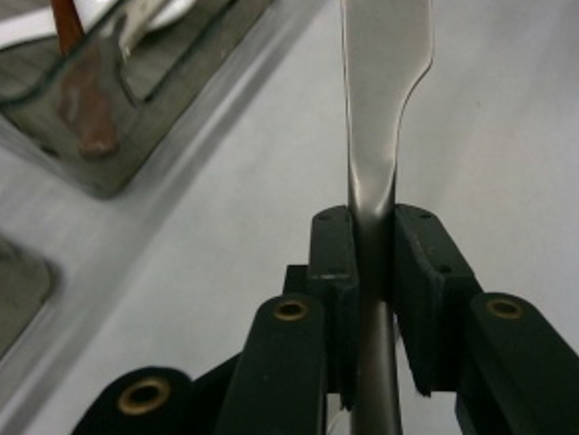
Work out how far the point at x=465, y=228 is from the camera's viewpoint. In centimeters, please. Just the number.
=> 19.5
Quick one: the point at x=325, y=149 nearer the lens than the point at x=394, y=70? Reply YES or NO.
=> NO
How far back from the lens is the point at x=534, y=242, in centimeters? Just the number.
=> 19.3
Please verify whether the lens is less than 40 cm from the point at x=307, y=151. Reply YES or NO.
=> YES
The point at x=578, y=248 is how far from the camera, in centimeters? Just the number.
=> 19.3
Give me the depth of the point at x=139, y=60. In centimeters, please. Just the number.
=> 22.0
